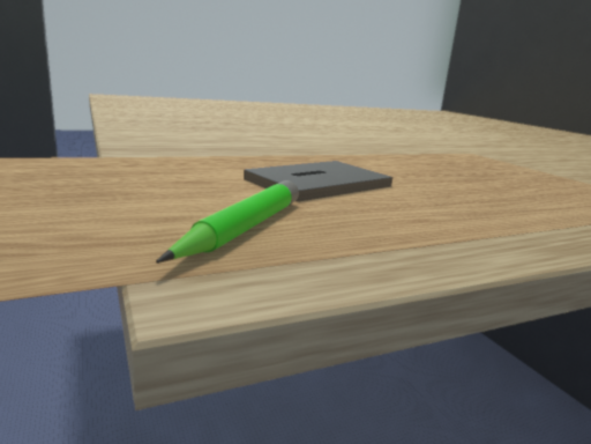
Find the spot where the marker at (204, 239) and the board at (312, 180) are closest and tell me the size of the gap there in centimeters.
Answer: 0.7
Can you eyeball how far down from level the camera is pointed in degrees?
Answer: 19
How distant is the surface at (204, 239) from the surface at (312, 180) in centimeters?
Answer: 15.9
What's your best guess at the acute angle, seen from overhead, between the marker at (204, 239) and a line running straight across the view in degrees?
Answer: 67
